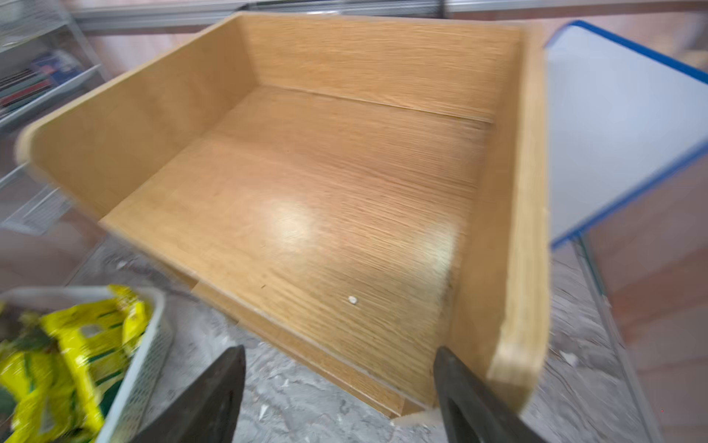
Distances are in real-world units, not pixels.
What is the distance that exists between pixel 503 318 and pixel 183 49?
12.40 inches

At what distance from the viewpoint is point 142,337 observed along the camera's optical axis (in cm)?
39.9

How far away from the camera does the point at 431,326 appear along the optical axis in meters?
0.154

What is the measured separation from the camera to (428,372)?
5.57 inches

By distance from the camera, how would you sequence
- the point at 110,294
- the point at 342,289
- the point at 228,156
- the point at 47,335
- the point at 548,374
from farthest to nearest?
the point at 110,294
the point at 548,374
the point at 47,335
the point at 228,156
the point at 342,289

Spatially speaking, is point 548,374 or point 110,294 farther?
point 110,294

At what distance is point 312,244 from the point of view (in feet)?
0.617

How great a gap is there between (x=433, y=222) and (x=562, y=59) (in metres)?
0.283

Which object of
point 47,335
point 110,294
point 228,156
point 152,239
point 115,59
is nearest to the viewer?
point 152,239

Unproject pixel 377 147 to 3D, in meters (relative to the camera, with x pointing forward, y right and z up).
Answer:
(0.239, 0.035, 0.065)

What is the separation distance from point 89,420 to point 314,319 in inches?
16.11

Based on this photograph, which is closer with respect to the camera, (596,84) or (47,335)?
(596,84)

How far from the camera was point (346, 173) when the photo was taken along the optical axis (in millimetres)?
224

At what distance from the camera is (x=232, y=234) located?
0.644ft

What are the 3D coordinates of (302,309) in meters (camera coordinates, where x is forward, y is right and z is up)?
(0.165, -0.026, -0.056)

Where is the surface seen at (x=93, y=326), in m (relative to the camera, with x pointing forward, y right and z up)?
(0.375, -0.376, -0.152)

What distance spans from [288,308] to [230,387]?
0.291ft

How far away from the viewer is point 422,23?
0.702 ft

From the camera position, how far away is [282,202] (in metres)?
0.211

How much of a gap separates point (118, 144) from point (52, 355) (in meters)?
0.345

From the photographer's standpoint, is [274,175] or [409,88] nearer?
[274,175]

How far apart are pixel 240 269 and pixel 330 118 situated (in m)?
0.177

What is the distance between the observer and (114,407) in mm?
341
